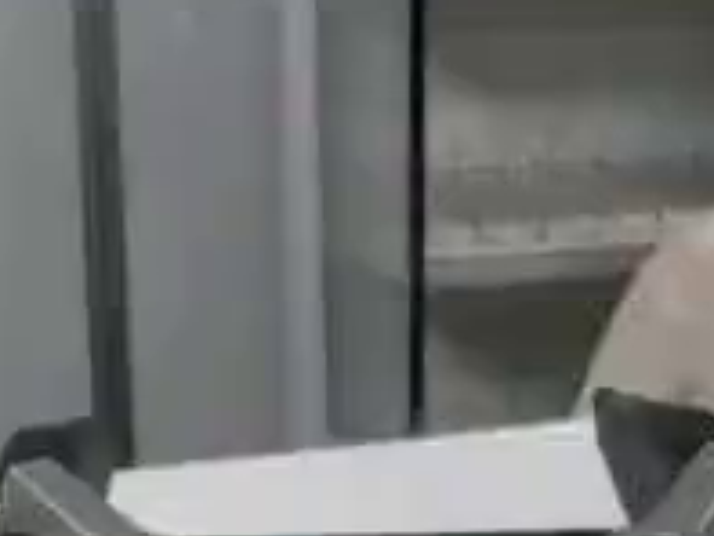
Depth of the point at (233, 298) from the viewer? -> 1.96 m
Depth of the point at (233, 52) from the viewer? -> 1.87 m
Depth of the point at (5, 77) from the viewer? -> 1.80 m
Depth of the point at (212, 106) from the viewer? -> 1.88 m
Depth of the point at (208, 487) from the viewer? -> 0.63 m
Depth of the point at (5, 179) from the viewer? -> 1.84 m
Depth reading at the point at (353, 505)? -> 0.60 m
